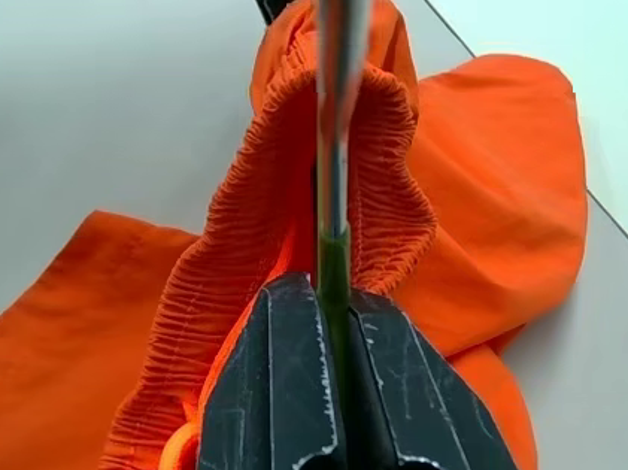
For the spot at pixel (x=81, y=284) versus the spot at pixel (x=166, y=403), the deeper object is the spot at pixel (x=81, y=284).
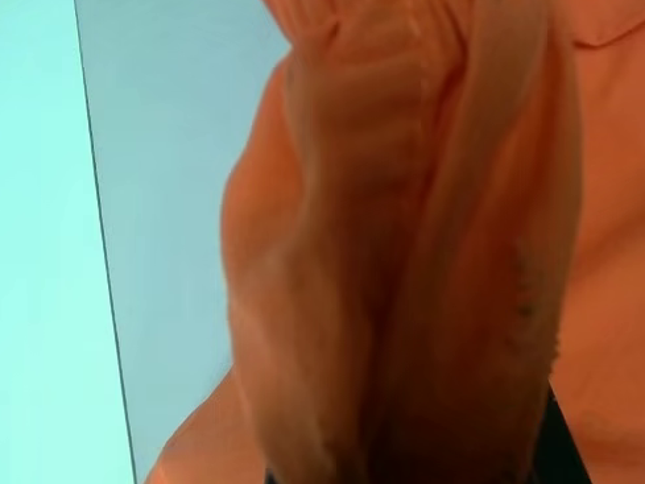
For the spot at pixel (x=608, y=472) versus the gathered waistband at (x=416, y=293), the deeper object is the spot at pixel (x=608, y=472).
